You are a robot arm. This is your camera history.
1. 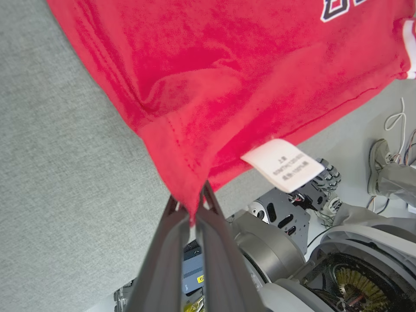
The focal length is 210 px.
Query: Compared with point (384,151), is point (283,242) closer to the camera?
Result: yes
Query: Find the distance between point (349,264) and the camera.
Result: Roughly 33.4 cm from the viewpoint.
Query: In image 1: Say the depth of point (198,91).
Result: I'd say 14.1 cm.
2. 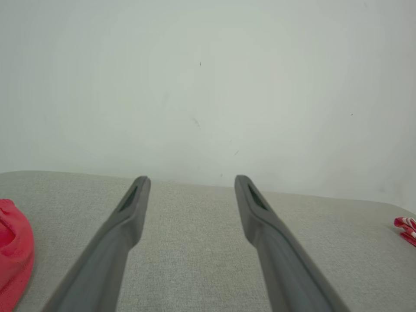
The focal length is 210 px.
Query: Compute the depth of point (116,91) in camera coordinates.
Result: Looks like 55.3 cm.
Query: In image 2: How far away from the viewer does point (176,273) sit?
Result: 22.9 cm, roughly.
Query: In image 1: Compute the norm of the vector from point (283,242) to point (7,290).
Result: I get 40.8 cm.
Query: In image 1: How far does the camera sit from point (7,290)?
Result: The depth is 13.1 cm.
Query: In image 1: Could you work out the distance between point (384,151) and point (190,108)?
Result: They're about 114.1 cm apart.
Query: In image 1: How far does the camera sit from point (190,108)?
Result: About 13.8 cm from the camera.
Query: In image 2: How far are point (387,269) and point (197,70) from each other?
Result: Close to 55.9 cm.
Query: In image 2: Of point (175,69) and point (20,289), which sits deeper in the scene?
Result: Point (175,69), it's more distant.
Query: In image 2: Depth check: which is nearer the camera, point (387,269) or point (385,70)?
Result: That would be point (387,269).
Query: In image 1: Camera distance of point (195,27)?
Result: I'd say 14.7 cm.
